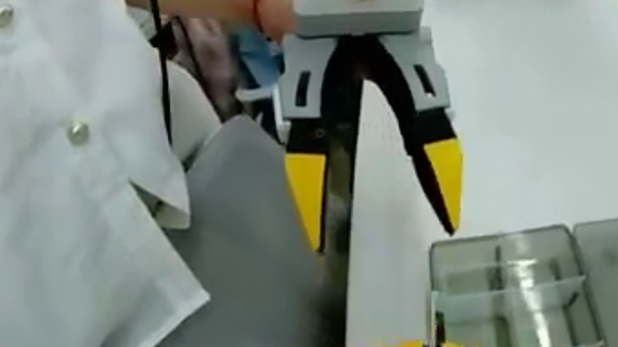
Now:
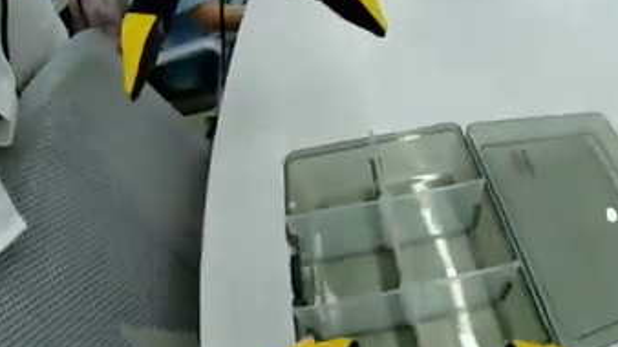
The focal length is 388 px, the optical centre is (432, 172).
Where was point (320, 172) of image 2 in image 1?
[457, 259]
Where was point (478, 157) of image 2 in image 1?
[579, 253]
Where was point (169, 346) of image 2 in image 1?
out of view
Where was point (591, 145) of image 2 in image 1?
out of view
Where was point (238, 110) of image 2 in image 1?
[372, 184]
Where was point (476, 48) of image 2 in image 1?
[579, 135]
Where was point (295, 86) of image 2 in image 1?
hidden
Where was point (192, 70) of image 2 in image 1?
hidden
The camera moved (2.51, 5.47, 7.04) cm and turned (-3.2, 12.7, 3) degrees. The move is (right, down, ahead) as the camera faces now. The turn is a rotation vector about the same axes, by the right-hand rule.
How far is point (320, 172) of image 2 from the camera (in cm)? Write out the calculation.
Match in image 1: (457, 259)
Lens distortion: small
Without the rotation = (457, 259) rotated by (3.2, -12.7, -3) degrees = (375, 238)
Disparity in y = 238 - 172 = 66 px
Pixels from centre = 238 - 172 = 66 px
Depth = (focal length × move down - pixels from centre × move ahead) / disparity = (388 × 5.47 - 66 × 7.04) / 66 = (2122.36 - 464.64) / 66 = 1657.72 / 66 = 25.1 cm
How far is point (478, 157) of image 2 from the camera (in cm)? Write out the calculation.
Match in image 1: (579, 253)
Lens distortion: too large to triangulate
Estimated depth ≈ 24.0 cm
